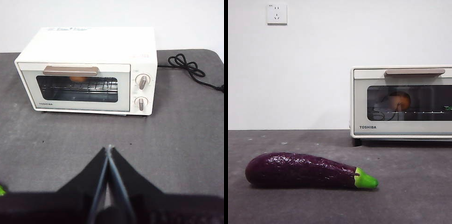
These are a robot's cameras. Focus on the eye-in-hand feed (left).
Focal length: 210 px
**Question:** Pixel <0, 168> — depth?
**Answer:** 537 millimetres.

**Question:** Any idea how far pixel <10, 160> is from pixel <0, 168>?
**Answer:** Around 30 millimetres, point to point.

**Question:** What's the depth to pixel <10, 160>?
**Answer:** Its depth is about 554 millimetres.

